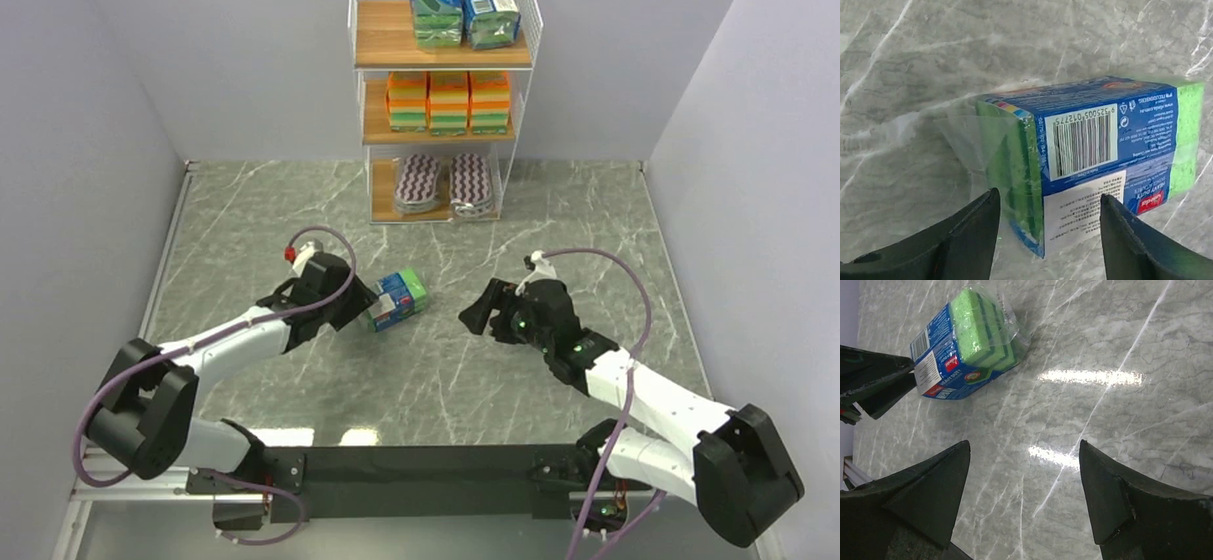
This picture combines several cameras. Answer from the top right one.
Prompt: how much to nudge the hand left or right for the blue-green wrapped sponge pack at x=1089, y=142
Response: Right 1.8 cm

Prompt: How much more forward travel do the fingers need to be level with the blue-green wrapped sponge pack at x=1089, y=142?
Response: 2.2 cm

